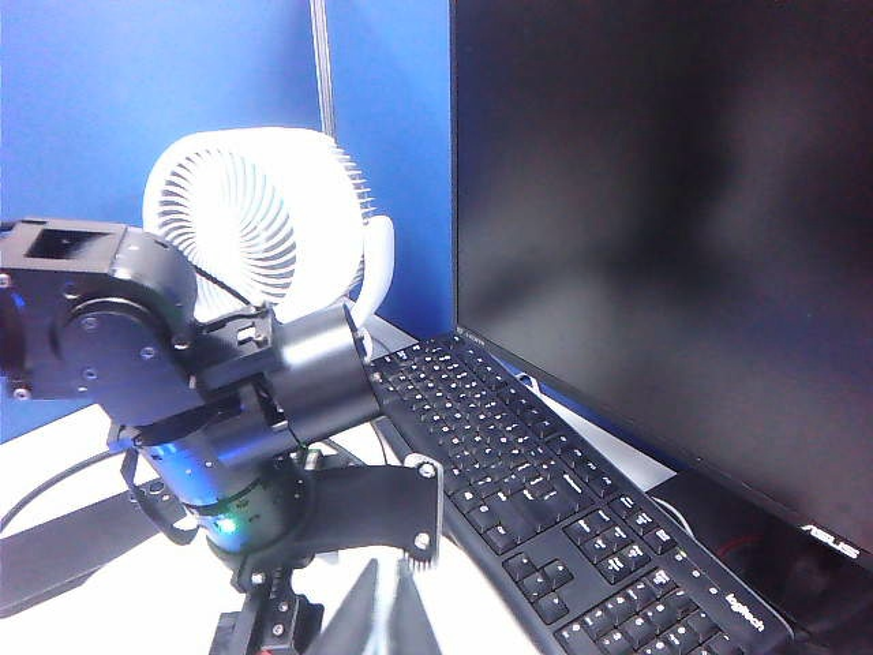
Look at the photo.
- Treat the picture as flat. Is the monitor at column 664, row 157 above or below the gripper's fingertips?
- Above.
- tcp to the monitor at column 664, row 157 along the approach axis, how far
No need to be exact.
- 28 centimeters.
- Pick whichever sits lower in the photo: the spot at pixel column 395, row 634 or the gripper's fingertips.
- The spot at pixel column 395, row 634.
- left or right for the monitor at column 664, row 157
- Right.
